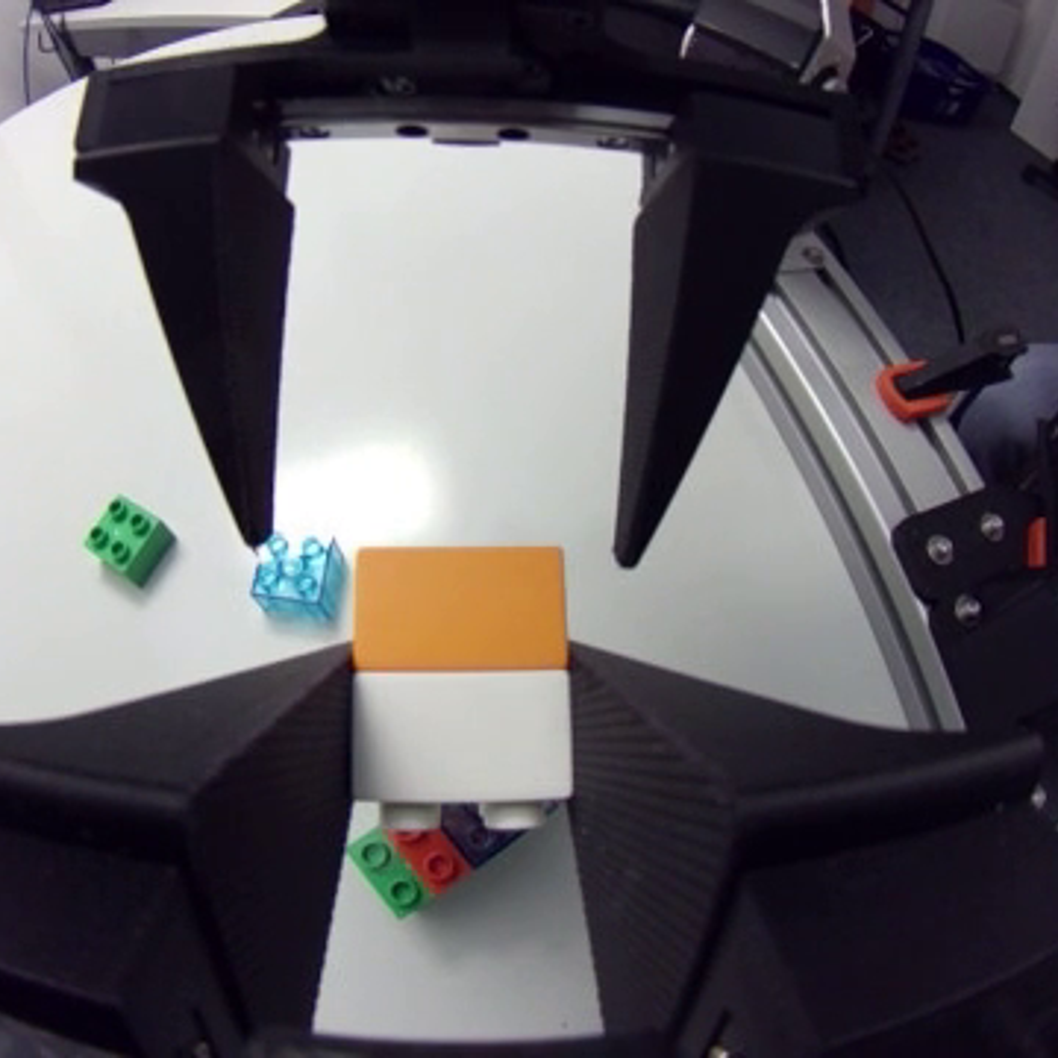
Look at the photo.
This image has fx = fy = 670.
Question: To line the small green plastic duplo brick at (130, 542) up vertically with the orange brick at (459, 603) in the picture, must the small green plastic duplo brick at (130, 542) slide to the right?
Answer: yes

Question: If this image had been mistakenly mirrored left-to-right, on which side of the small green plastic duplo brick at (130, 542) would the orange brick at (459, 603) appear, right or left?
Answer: left

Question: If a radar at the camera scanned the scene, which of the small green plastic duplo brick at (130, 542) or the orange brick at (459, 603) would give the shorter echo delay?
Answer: the orange brick

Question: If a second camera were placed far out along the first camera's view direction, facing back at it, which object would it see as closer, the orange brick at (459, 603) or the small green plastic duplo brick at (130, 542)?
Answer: the small green plastic duplo brick

